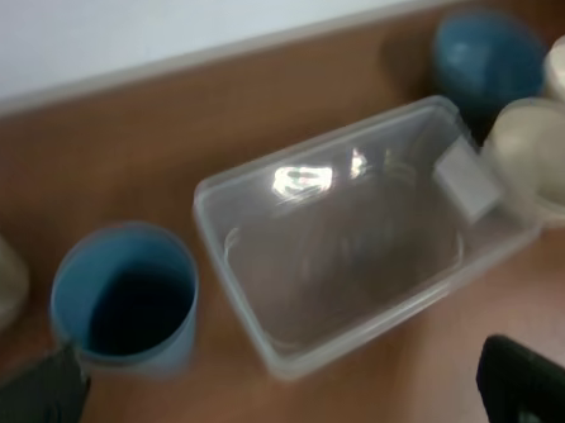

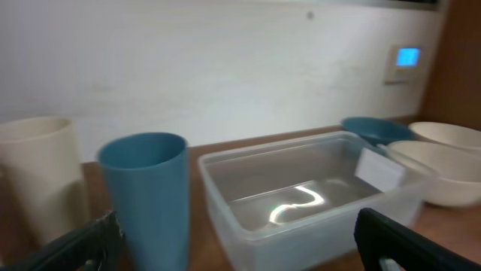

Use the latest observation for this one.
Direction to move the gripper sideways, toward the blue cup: left.
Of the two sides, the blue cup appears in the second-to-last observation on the left.
